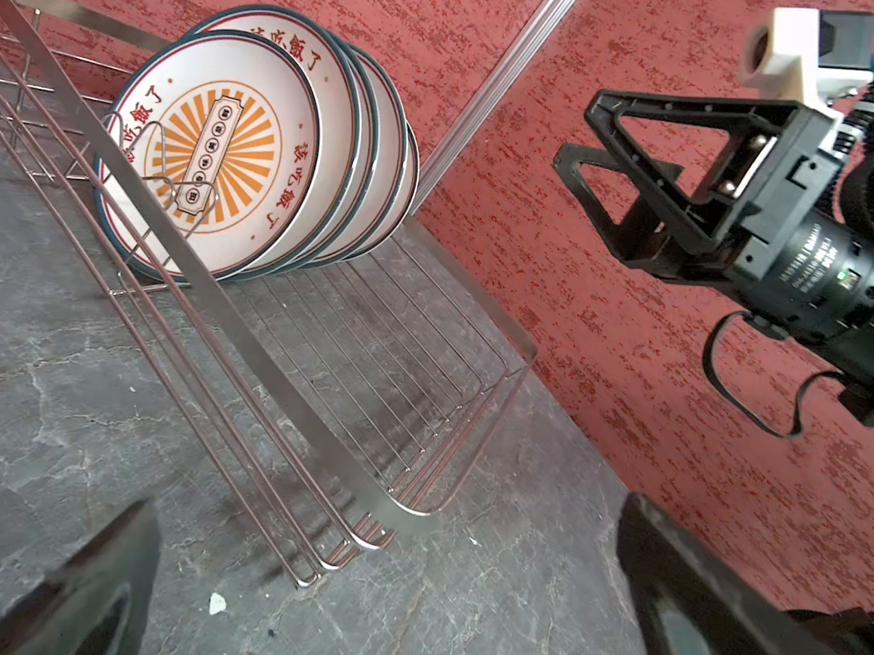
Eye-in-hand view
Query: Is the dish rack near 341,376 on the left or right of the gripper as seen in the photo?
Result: Left.
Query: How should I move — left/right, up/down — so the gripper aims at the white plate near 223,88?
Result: Left 12.2 centimetres and up 3.8 centimetres.
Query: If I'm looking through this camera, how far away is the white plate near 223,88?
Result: 35.4 centimetres.
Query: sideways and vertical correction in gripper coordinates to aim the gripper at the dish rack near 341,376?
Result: Left 3.9 centimetres and down 18.9 centimetres.
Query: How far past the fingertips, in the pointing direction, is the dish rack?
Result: 26.9 centimetres.
